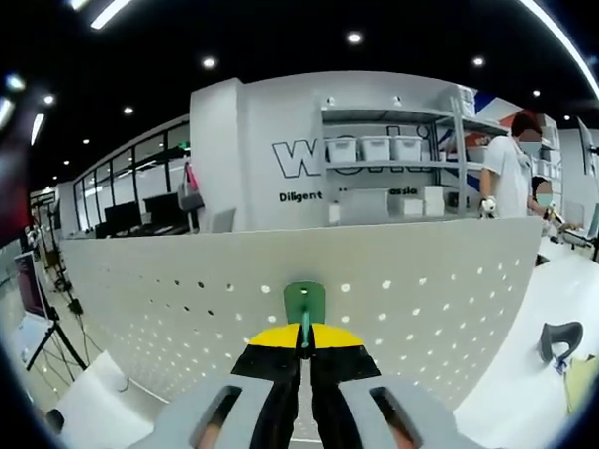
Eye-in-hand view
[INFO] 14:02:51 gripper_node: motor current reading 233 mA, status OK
<question>Checking: how far is the small green plastic hook at column 304, row 304 from my camera right now (centimetres)? Leave out the unit.</question>
<answer>12.3</answer>
<question>If you stretched a string from the white perforated metal panel at column 184, row 309 straight to the surface at column 419, row 177, how long would it be (centimetres)? Leave out the unit.</question>
<answer>274.9</answer>
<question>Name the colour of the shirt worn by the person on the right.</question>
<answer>White</answer>
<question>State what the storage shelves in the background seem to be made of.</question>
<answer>The shelves seem to be made of metal.</answer>
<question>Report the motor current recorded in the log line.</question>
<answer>The recorded motor current is 233 mA.</answer>
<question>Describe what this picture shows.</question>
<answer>A gripper with yellow and black fingers holds a green object against a white perforated panel in a workspace with shelves and a person in the background.</answer>
